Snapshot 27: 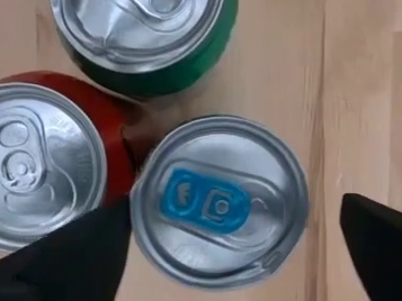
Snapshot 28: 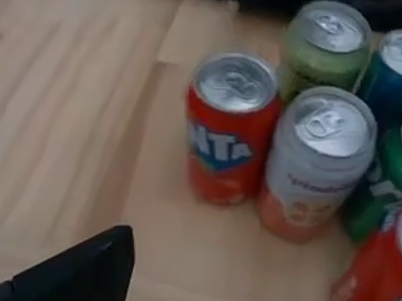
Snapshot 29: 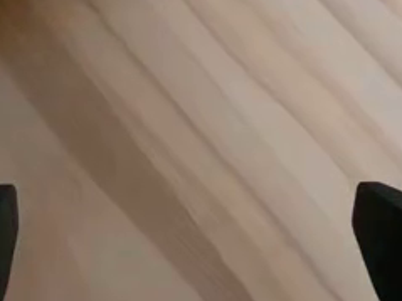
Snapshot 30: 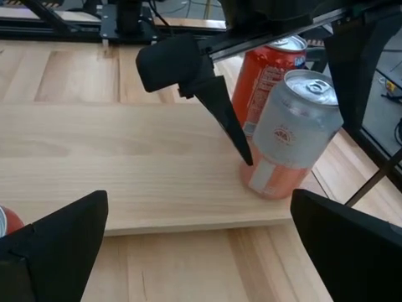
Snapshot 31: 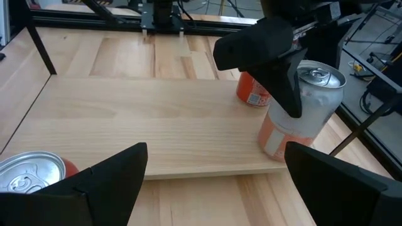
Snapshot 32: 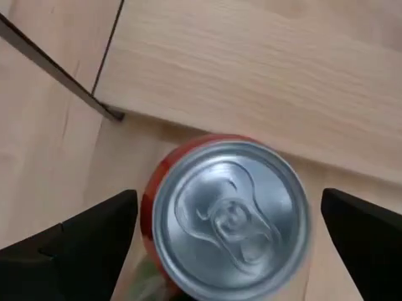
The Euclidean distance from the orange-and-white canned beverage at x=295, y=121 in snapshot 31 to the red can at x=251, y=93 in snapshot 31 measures 11.1 centimetres.
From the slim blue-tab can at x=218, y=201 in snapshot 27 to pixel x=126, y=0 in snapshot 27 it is 6.5 centimetres.
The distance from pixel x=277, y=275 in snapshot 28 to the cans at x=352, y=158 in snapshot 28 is 12.4 centimetres.
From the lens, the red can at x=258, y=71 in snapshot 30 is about 30.1 centimetres away.
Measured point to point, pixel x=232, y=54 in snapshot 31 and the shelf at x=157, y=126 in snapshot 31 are 17.2 centimetres apart.
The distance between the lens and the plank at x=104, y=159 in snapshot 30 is 30.3 centimetres.
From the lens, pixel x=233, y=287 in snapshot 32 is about 9.3 centimetres away.
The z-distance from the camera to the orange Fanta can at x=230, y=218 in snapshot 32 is 9.5 centimetres.
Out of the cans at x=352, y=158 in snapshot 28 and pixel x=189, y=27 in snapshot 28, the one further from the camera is pixel x=189, y=27 in snapshot 28.
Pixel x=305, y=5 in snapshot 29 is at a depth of 26.7 centimetres.
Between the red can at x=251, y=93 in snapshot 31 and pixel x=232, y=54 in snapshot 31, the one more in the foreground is pixel x=232, y=54 in snapshot 31.
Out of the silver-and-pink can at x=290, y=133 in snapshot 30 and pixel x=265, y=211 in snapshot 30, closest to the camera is the silver-and-pink can at x=290, y=133 in snapshot 30.
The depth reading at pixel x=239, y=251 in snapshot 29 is 21.9 centimetres.
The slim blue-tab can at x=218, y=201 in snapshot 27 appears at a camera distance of 10.5 centimetres.
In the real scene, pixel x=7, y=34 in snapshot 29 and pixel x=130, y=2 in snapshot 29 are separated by 5.9 centimetres, point to point.
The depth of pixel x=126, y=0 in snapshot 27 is 10.8 centimetres.
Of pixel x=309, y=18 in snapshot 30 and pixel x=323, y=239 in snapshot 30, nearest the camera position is pixel x=323, y=239 in snapshot 30.
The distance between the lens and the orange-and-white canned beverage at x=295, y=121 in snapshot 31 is 23.4 centimetres.
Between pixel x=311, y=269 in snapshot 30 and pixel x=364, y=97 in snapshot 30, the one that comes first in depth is pixel x=364, y=97 in snapshot 30.
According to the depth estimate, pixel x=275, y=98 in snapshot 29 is 24.6 centimetres from the camera.
